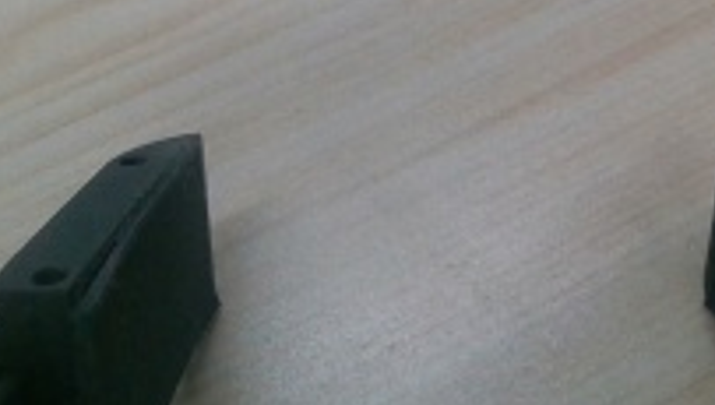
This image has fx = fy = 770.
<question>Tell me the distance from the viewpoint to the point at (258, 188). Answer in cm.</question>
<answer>11.7 centimetres</answer>
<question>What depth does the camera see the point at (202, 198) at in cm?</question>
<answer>9.0 centimetres</answer>
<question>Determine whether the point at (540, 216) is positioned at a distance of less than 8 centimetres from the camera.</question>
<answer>no</answer>
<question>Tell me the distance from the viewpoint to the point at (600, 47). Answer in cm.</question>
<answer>12.6 centimetres</answer>
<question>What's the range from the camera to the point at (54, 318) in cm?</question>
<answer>6.3 centimetres</answer>
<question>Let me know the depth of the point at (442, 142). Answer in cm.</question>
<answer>11.9 centimetres</answer>
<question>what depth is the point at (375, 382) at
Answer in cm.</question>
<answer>10.4 centimetres</answer>
